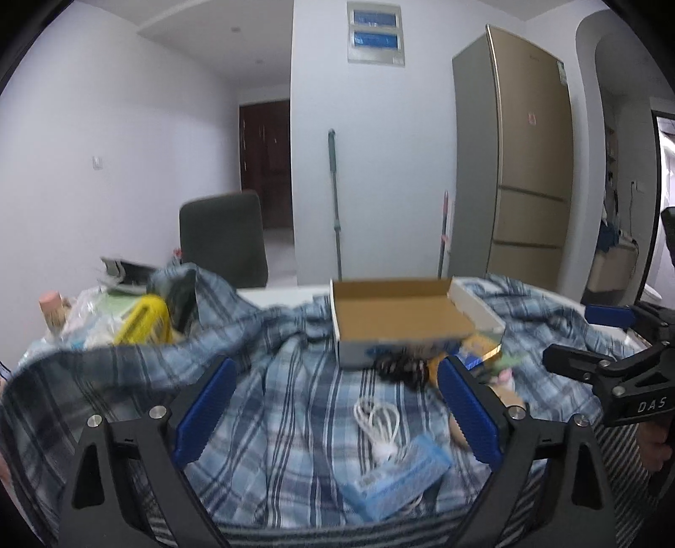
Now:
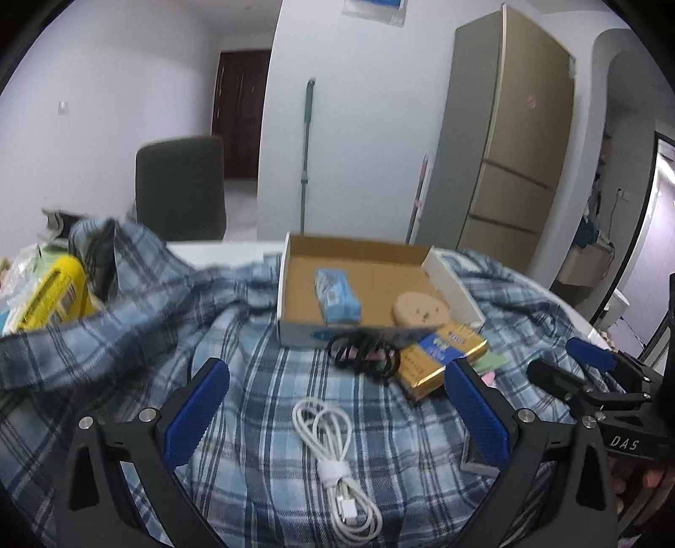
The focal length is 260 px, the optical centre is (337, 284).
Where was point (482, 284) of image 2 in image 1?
[502, 302]
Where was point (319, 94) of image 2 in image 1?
[340, 143]
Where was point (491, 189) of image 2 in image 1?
[509, 212]
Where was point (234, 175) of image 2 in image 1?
[269, 225]
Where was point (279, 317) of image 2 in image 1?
[337, 339]
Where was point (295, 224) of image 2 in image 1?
[333, 270]
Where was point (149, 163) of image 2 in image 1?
[192, 218]
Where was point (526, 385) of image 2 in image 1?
[545, 380]
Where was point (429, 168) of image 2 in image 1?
[451, 201]
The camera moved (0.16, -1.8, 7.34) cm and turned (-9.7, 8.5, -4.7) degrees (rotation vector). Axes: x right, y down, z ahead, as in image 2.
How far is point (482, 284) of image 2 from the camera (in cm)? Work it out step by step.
Match in image 1: (502, 302)
Lens distortion: too large to triangulate
Depth ≈ 39.2 cm
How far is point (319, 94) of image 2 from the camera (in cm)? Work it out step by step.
Match in image 1: (340, 143)
Lens distortion: too large to triangulate
Depth ≈ 103.9 cm
